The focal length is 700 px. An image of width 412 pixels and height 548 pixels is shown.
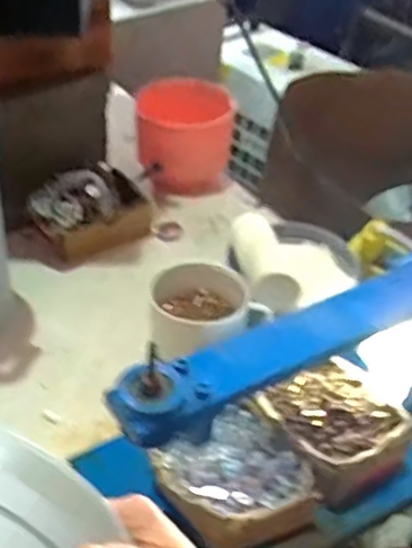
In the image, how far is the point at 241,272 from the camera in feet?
2.649

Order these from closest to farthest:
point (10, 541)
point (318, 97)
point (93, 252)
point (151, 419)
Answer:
point (10, 541)
point (151, 419)
point (93, 252)
point (318, 97)

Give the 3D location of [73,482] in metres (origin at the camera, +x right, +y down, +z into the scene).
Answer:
(-0.061, 0.097, 0.313)

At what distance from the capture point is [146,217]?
3.229 feet

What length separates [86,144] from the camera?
97.4 centimetres

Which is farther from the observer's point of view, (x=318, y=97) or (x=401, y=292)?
(x=318, y=97)

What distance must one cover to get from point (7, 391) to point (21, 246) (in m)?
0.282

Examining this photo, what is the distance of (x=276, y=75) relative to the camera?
2185mm

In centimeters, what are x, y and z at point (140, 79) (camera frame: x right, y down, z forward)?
(-15.7, -44.6, 168.1)

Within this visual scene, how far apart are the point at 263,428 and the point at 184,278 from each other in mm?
225

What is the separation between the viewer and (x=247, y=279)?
0.795 metres

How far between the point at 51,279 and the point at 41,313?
0.210 ft

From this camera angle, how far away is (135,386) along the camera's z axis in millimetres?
491

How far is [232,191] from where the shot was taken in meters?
1.113

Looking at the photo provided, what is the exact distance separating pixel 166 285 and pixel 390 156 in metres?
1.229

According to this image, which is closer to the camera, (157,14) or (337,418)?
(337,418)

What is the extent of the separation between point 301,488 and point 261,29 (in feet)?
6.024

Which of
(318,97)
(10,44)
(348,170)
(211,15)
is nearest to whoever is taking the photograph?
(10,44)

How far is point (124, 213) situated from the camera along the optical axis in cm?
94.5

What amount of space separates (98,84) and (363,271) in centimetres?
41.7

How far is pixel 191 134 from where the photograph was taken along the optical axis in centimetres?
105.0

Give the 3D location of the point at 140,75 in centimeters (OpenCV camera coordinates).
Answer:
(-15.7, -45.5, 168.6)

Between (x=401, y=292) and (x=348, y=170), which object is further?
(x=348, y=170)
